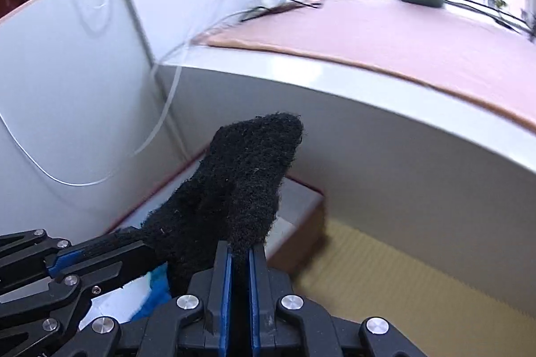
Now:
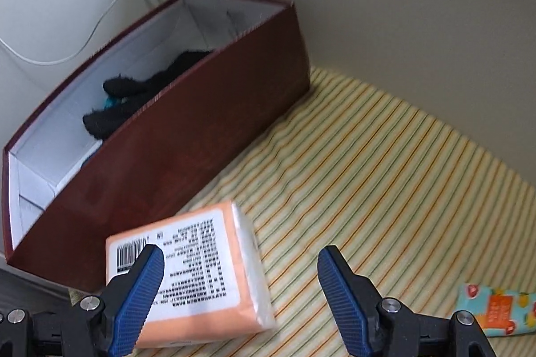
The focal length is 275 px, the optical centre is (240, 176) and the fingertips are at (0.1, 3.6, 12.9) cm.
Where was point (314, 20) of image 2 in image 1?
[335, 188]
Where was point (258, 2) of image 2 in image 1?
[297, 183]
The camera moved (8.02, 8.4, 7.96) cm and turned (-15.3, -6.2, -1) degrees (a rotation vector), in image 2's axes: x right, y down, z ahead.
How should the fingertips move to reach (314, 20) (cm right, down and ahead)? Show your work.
Match in image 1: (335, 188)
Lens distortion: too large to triangulate
Estimated depth ~ 22.2 cm
Right of the camera ~ 7.0 cm
Down from the camera ~ -14.7 cm
Offset = (right, down, depth) - fingertips = (7.0, -14.7, 22.2) - (0.1, 3.6, 12.9) = (6.9, -18.3, 9.3) cm
Between the fingers? no
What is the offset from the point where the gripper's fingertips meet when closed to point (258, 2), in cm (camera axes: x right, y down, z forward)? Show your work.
Match in image 1: (297, 183)
Lens distortion: too large to triangulate
Estimated depth ~ 20.5 cm
Right of the camera ~ 1.6 cm
Down from the camera ~ -15.2 cm
Offset = (right, down, depth) - fingertips = (1.6, -15.2, 20.5) - (0.1, 3.6, 12.9) = (1.5, -18.8, 7.6) cm
Between the fingers? no
